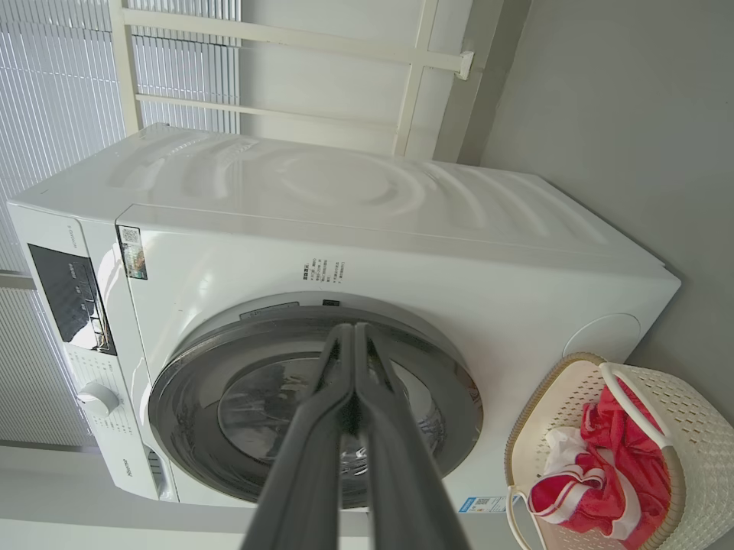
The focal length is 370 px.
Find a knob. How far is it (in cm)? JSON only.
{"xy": [95, 398], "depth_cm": 55.2}
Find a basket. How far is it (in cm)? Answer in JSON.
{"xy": [711, 461], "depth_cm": 33.3}
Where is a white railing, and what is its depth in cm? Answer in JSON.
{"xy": [333, 46], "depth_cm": 106.1}
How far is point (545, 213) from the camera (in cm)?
58.5
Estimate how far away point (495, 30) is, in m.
0.949
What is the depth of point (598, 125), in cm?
64.7
